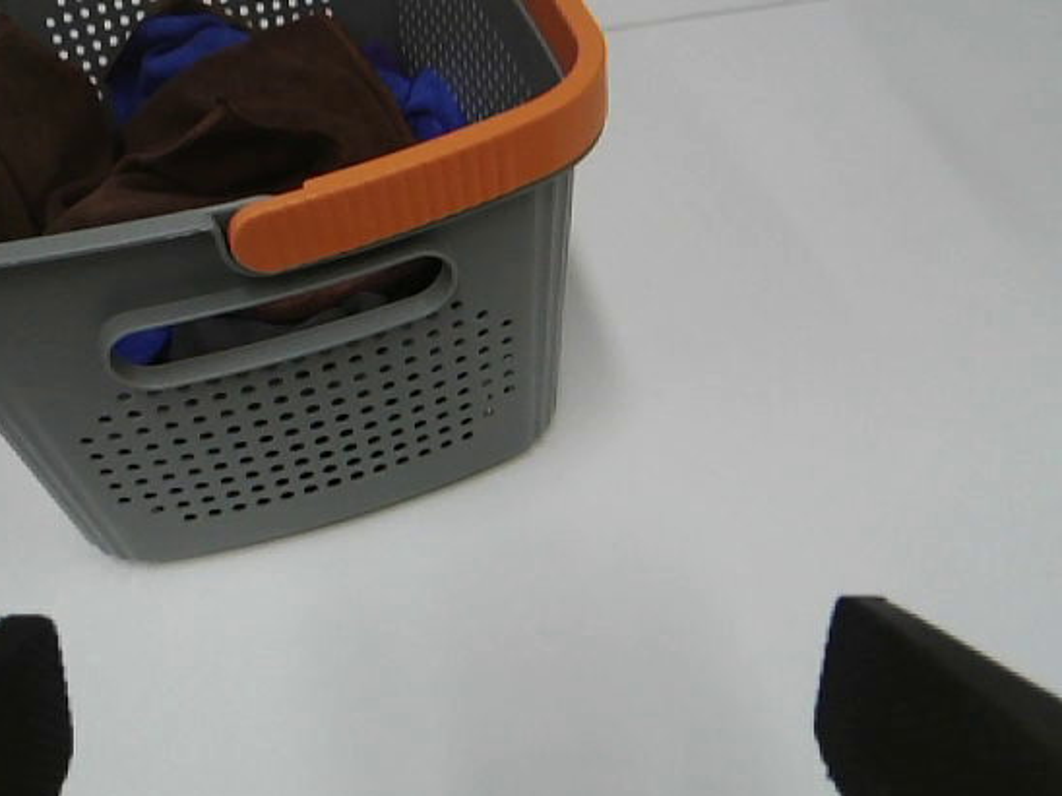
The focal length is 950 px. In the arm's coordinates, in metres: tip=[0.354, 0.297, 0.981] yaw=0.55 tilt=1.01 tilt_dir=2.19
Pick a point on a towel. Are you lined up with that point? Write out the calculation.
Towel: pixel (268, 117)
Spot straight below the gripper: below the picture
Gap right in the picture ≈ -0.097 m
Gap up in the picture ≈ 0.350 m
Picture right, in the arm's axes = (cos(yaw), sin(yaw)) = (cos(0.55), sin(0.55)) = (0.853, 0.523)
Picture up, in the arm's axes = (-sin(yaw), cos(yaw)) = (-0.523, 0.853)
Move = gap right * picture right + gap up * picture up = -0.097 * (0.853, 0.523) + 0.350 * (-0.523, 0.853) = (-0.266, 0.248) m
Goal = tip + move = (0.354, 0.297) + (-0.266, 0.248) = (0.088, 0.545) m
Distance to move = sqrt((-0.266)^2 + 0.248^2) = 0.364 m
Lined up (within 0.02 m)? 0.364 >= 0.02, so no
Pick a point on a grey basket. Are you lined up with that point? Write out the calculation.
Grey basket: pixel (326, 425)
Spot straight below the gripper: below the picture
Gap right in the picture ≈ -0.059 m
Gap up in the picture ≈ 0.177 m
Picture right, in the arm's axes = (cos(yaw), sin(yaw)) = (cos(0.55), sin(0.55)) = (0.853, 0.523)
Picture up, in the arm's axes = (-sin(yaw), cos(yaw)) = (-0.523, 0.853)
Move = gap right * picture right + gap up * picture up = -0.059 * (0.853, 0.523) + 0.177 * (-0.523, 0.853) = (-0.143, 0.120) m
Goal = tip + move = (0.354, 0.297) + (-0.143, 0.120) = (0.211, 0.417) m
Distance to move = sqrt((-0.143)^2 + 0.120^2) = 0.187 m
Lined up (within 0.02 m)? 0.187 >= 0.02, so no
